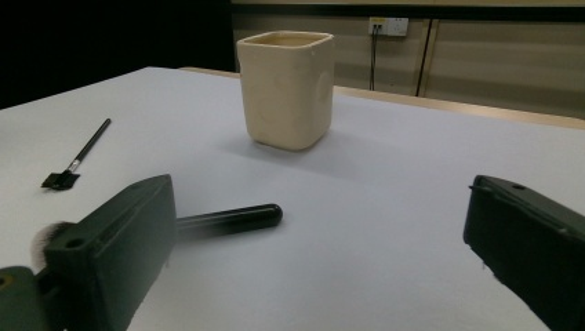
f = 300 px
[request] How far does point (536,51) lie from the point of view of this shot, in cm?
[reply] Approximately 116.8cm.
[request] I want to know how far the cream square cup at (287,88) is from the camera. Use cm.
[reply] 28.0cm.
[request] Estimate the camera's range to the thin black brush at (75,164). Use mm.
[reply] 313mm from the camera.
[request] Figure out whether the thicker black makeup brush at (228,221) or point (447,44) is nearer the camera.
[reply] The thicker black makeup brush at (228,221), I think.
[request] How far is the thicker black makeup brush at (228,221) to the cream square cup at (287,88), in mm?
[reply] That's roughly 135mm.
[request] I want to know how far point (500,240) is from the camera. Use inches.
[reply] That's 2.9in.
